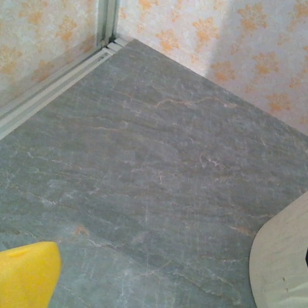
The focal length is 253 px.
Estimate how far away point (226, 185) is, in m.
0.43
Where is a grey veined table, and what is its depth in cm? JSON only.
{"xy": [157, 160], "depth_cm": 42.0}
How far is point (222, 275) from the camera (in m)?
0.35
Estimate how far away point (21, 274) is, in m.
0.07
